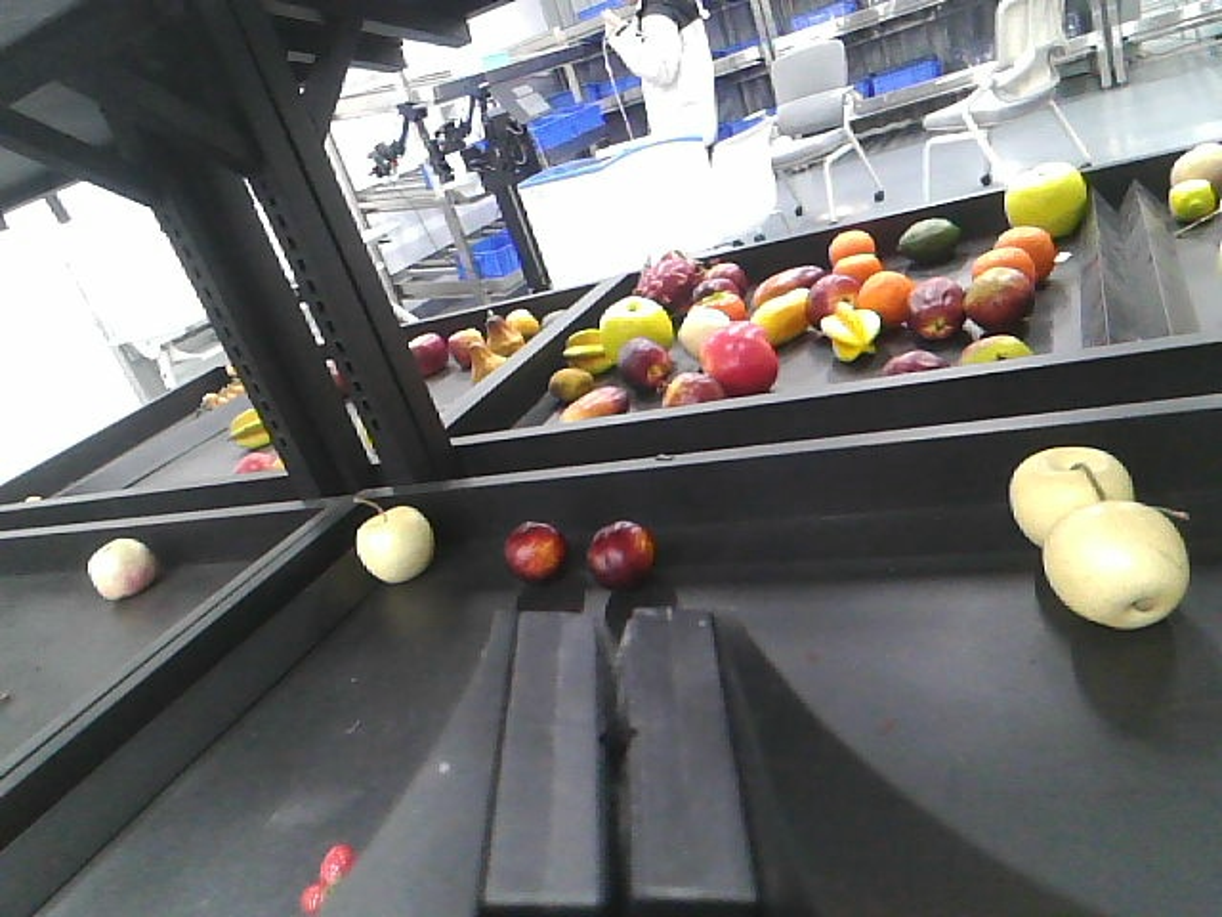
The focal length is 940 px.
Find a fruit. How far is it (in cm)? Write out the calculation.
Location: (621, 553)
Edges: (591, 570), (654, 539)
Size in the image = √((654 − 591)² + (570 − 539)²) = 70 px
Actual size ≈ 6.4 cm
Distance = focal length × actual size / size in the image = 940 × 6.4 / 70 = 85.9 cm
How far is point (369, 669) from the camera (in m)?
0.882
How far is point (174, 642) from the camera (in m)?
0.906
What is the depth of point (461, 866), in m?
0.075
